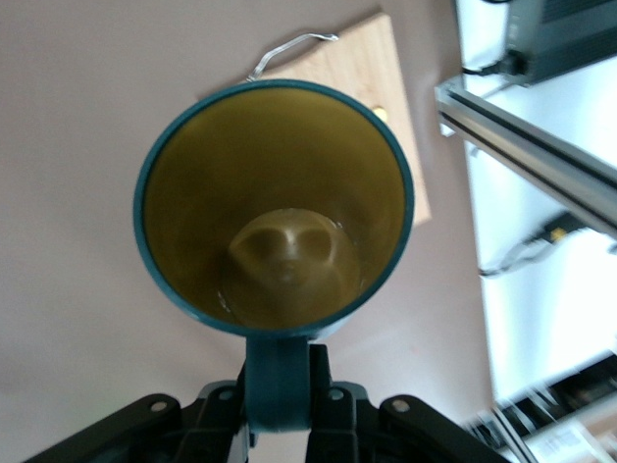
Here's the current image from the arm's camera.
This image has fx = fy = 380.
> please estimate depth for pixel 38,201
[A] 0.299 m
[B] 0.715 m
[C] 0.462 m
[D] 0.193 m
[C] 0.462 m
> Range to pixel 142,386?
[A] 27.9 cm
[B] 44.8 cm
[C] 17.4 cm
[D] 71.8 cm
[D] 71.8 cm
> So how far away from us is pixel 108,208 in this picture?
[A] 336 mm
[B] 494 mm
[B] 494 mm
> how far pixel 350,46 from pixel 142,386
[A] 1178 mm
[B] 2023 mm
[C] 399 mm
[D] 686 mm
[D] 686 mm
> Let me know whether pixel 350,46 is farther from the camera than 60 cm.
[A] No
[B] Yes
[A] No
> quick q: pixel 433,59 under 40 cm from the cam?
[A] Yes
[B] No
[B] No
